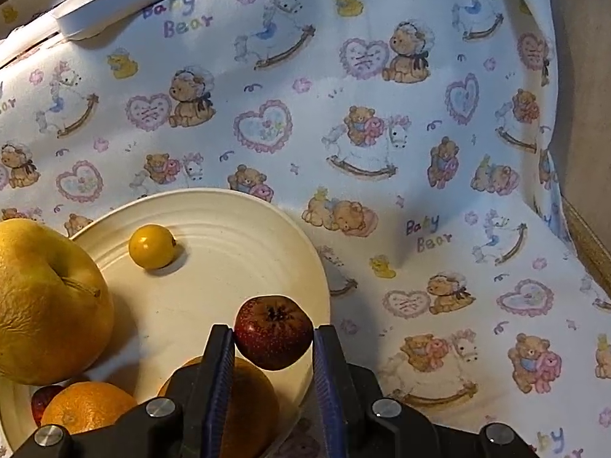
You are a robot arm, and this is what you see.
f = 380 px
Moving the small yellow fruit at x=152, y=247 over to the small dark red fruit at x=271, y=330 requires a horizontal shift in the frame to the right.
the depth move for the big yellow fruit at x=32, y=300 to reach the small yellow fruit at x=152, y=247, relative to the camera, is farther
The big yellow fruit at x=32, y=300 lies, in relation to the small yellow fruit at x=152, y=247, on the left side of it in the image.
